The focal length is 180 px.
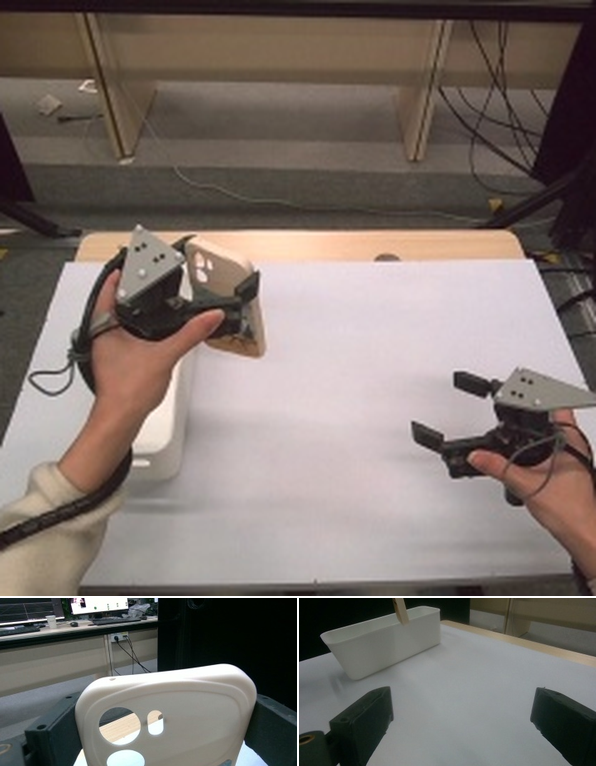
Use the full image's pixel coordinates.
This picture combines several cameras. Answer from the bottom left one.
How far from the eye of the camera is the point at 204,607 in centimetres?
119.3

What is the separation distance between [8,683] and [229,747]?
1.660m

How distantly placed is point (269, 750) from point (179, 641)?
1425 millimetres

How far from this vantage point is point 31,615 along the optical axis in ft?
5.128

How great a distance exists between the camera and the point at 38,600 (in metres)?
1.553

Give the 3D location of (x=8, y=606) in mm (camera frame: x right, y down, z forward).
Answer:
(-1133, -610, 1462)

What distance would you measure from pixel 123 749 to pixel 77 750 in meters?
0.021

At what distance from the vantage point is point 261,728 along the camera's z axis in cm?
8.2

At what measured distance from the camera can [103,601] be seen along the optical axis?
1.810 metres

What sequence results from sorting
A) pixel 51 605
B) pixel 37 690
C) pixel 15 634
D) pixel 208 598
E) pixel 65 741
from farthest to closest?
pixel 37 690
pixel 51 605
pixel 15 634
pixel 208 598
pixel 65 741

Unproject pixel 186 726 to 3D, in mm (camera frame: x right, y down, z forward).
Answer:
(18, 20, 83)

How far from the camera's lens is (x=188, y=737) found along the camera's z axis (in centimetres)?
8.5

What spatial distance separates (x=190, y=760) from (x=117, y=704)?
4.8 cm

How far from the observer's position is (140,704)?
0.077 metres

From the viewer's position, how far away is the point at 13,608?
4.862 feet

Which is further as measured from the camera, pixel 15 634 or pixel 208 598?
pixel 15 634

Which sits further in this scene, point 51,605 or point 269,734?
point 51,605

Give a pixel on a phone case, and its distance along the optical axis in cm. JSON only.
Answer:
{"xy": [168, 725], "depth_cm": 8.2}
